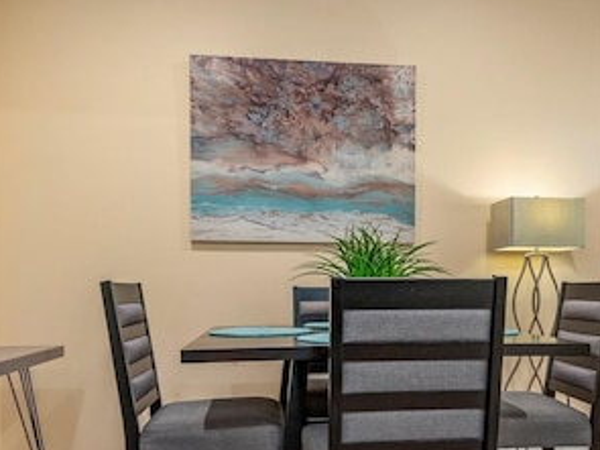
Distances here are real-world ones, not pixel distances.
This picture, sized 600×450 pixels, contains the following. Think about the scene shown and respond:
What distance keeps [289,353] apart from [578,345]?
85 centimetres

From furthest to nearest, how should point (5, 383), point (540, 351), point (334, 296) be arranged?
point (5, 383) → point (540, 351) → point (334, 296)

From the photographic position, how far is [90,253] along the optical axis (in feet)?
10.2

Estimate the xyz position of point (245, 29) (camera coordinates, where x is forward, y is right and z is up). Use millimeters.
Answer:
(3337, -290, 1033)

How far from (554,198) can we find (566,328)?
115 centimetres

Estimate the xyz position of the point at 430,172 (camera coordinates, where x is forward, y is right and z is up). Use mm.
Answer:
(3371, 743, 282)

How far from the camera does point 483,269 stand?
11.0 ft

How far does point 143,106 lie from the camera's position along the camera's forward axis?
322cm

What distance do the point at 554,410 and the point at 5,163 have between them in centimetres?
283

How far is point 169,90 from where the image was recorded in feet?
10.6

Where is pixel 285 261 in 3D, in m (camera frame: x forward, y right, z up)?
(3.20, -0.07, -0.21)

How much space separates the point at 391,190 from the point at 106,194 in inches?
60.2

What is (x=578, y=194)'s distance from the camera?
3.44 metres

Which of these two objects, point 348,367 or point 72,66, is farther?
point 72,66

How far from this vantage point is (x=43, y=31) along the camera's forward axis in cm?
322

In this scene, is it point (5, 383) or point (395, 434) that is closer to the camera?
point (395, 434)

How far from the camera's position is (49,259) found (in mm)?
3095

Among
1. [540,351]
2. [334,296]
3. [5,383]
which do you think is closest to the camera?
[334,296]

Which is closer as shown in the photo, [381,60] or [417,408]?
[417,408]

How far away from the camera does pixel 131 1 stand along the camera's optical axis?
10.8 feet

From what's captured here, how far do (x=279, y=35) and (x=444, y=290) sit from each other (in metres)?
2.42

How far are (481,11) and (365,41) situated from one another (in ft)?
2.35

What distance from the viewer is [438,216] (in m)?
3.35
